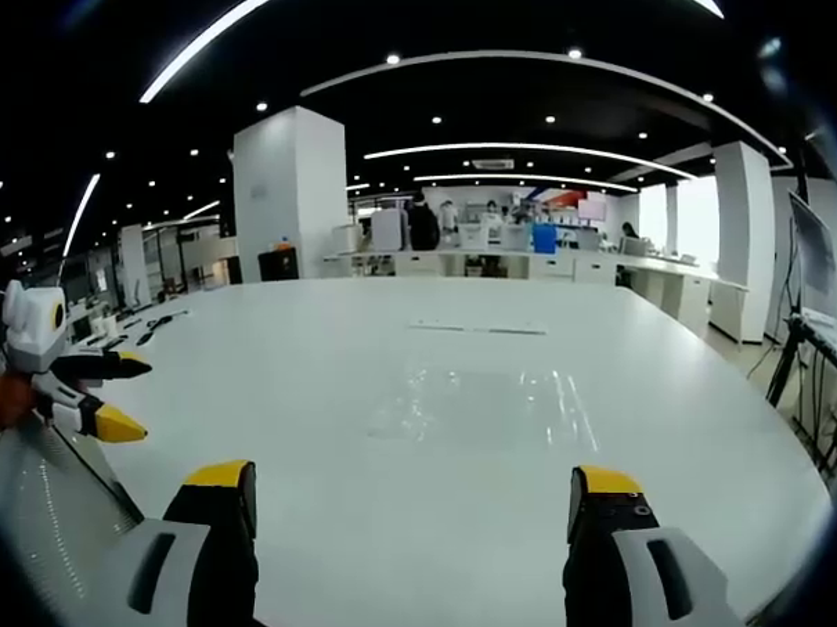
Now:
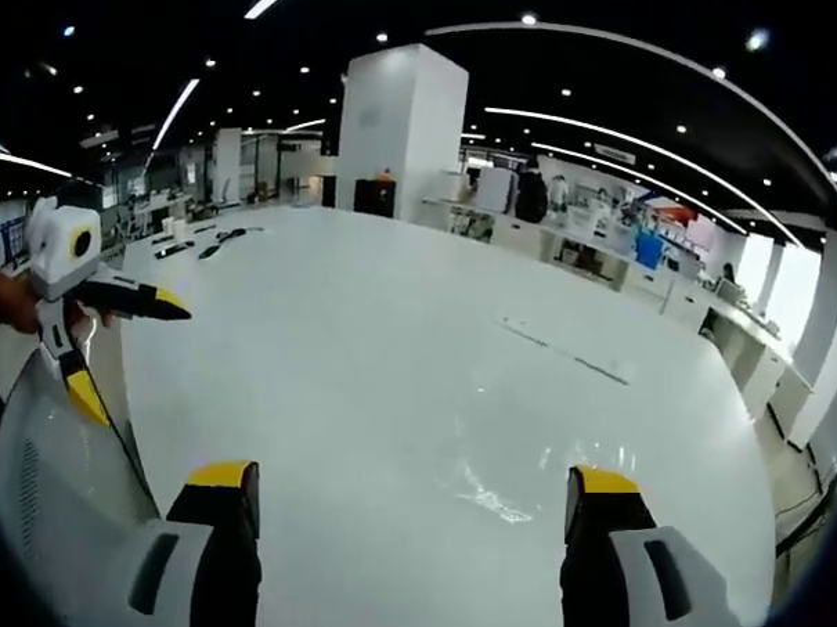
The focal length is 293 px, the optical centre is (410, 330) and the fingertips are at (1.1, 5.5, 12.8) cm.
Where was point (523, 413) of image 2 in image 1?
[459, 378]
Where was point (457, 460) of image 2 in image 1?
[414, 428]
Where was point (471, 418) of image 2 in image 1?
[414, 396]
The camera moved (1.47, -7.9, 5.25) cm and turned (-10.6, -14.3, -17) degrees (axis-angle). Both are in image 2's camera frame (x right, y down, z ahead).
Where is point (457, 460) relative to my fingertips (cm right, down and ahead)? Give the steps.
Match in image 1: (414, 428)
Lens distortion: too large to triangulate
Depth by eye ≈ 28.1 cm
Right of the camera ≈ 4.9 cm
Down from the camera ≈ 13.4 cm
Offset = (right, down, depth) - fingertips = (4.9, 13.4, 28.1) - (1.1, 5.5, 12.8) = (3.8, 7.9, 15.3) cm
Between the fingers? no
